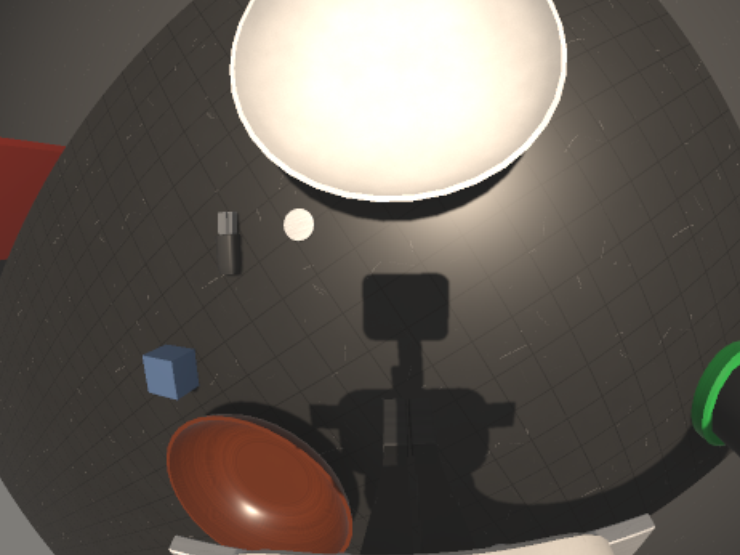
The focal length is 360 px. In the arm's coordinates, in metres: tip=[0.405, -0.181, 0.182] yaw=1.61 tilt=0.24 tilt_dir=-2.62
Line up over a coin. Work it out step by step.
Coin: pixel (298, 225)
Where the gripper would land: (416, 342)
Gap right in the image ≈ -0.074 m
Gap up in the image ≈ 0.076 m
Image right, in the arm's axes = (cos(yaw), sin(yaw)) = (cos(1.61), sin(1.61)) = (-0.039, 0.999)
Image up, in the arm's axes = (-sin(yaw), cos(yaw)) = (-0.999, -0.039)
Move = gap right × image right + gap up × image up = -0.074 × (-0.039, 0.999) + 0.076 × (-0.999, -0.039) = (-0.073, -0.077) m
Goal = tip + move = (0.405, -0.181) + (-0.073, -0.077) = (0.332, -0.258) m
Length of the move = √((-0.073)² + (-0.077)²) = 0.106 m
Lined up already (within 0.02 m)? 0.106 ≥ 0.02, so no
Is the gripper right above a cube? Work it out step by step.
Cube: pixel (170, 371)
Where the gripper would land: (416, 342)
Gap right in the image ≈ -0.173 m
Gap up in the image ≈ -0.019 m
Image right, in the arm's axes = (cos(yaw), sin(yaw)) = (cos(1.61), sin(1.61)) = (-0.039, 0.999)
Image up, in the arm's axes = (-sin(yaw), cos(yaw)) = (-0.999, -0.039)
Move = gap right × image right + gap up × image up = -0.173 × (-0.039, 0.999) + (-0.019) × (-0.999, -0.039) = (0.026, -0.172) m
Goal = tip + move = (0.405, -0.181) + (0.026, -0.172) = (0.431, -0.353) m
Length of the move = √(0.026² + (-0.172)²) = 0.174 m
Lined up (within 0.02 m)? 0.174 ≥ 0.02, so no
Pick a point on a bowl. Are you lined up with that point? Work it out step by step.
Bowl: pixel (398, 81)
Where the gripper would land: (416, 342)
Gap right in the image ≈ -0.007 m
Gap up in the image ≈ 0.166 m
Image right, in the arm's axes = (cos(yaw), sin(yaw)) = (cos(1.61), sin(1.61)) = (-0.039, 0.999)
Image up, in the arm's axes = (-sin(yaw), cos(yaw)) = (-0.999, -0.039)
Move = gap right × image right + gap up × image up = -0.007 × (-0.039, 0.999) + 0.166 × (-0.999, -0.039) = (-0.166, -0.013) m
Goal = tip + move = (0.405, -0.181) + (-0.166, -0.013) = (0.239, -0.194) m
Length of the move = √((-0.166)² + (-0.013)²) = 0.167 m
Lined up (within 0.02 m)? 0.167 ≥ 0.02, so no
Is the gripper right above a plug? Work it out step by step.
Plug: pixel (228, 244)
Where the gripper would land: (416, 342)
Gap right in the image ≈ -0.120 m
Gap up in the image ≈ 0.067 m
Image right, in the arm's axes = (cos(yaw), sin(yaw)) = (cos(1.61), sin(1.61)) = (-0.039, 0.999)
Image up, in the arm's axes = (-sin(yaw), cos(yaw)) = (-0.999, -0.039)
Move = gap right × image right + gap up × image up = -0.120 × (-0.039, 0.999) + 0.067 × (-0.999, -0.039) = (-0.062, -0.122) m
Goal = tip + move = (0.405, -0.181) + (-0.062, -0.122) = (0.343, -0.303) m
Length of the move = √((-0.062)² + (-0.122)²) = 0.137 m
Lined up (within 0.02 m)? 0.137 ≥ 0.02, so no
